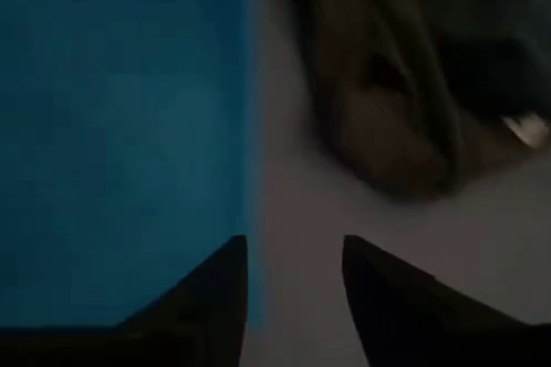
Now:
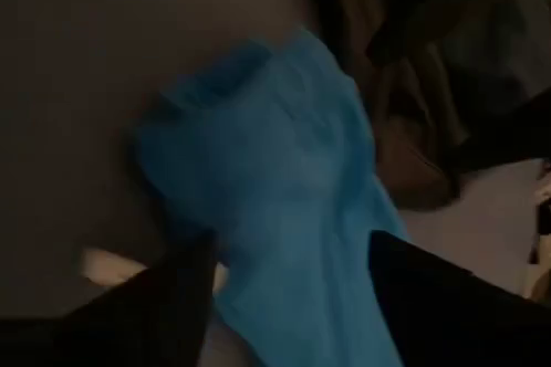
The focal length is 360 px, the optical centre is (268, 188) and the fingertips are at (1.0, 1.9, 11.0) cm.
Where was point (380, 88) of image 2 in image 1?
[352, 58]
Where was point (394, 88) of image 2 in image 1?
[371, 56]
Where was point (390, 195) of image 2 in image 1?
[372, 186]
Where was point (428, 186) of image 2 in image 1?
[420, 166]
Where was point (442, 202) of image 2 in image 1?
[440, 188]
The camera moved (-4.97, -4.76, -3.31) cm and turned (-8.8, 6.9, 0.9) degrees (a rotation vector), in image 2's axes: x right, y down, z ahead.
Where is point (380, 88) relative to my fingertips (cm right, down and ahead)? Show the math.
In image 1: (352, 58)
Lens distortion: small
Without the rotation = (352, 58) rotated by (8.8, -6.9, -0.9) degrees = (309, -6)
Shift in y = -6 − 88 = -94 px
Pixels from centre = -6 − 188 = -194 px
Depth = (focal length × move down − pixels from centre × move ahead) / shift = (360 × (-4.76) − (-194) × (-3.31)) / (-94) = (-1713.6 − 642.14) / (-94) = -2355.74 / (-94) = 25.1 cm
Right of the camera = (x − centre x) × depth / focal length = (380 − 268) × 25.1 / 360 = 7.8 cm
Down from the camera = (y − centre y) × depth / focal length = (88 − 188) × 25.1 / 360 = -7.0 cm
Offset = (right, down, depth) − fingertips = (7.8, -7.0, 25.1) − (1.0, 1.9, 11.0) = (6.8, -8.9, 14.1) cm
Between the fingers? no
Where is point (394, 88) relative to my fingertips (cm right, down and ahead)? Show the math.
In image 1: (371, 56)
Lens distortion: small
Without the rotation = (371, 56) rotated by (8.8, -6.9, -0.9) degrees = (328, -8)
Shift in y = -8 − 88 = -96 px
Pixels from centre = -8 − 188 = -196 px
Depth = (focal length × move down − pixels from centre × move ahead) / shift = (360 × (-4.76) − (-196) × (-3.31)) / (-96) = (-1713.6 − 648.76) / (-96) = -2362.36 / (-96) = 24.6 cm
Right of the camera = (x − centre x) × depth / focal length = (394 − 268) × 24.6 / 360 = 8.6 cm
Down from the camera = (y − centre y) × depth / focal length = (88 − 188) × 24.6 / 360 = -6.8 cm
Offset = (right, down, depth) − fingertips = (8.6, -6.8, 24.6) − (1.0, 1.9, 11.0) = (7.6, -8.7, 13.6) cm
Between the fingers? no
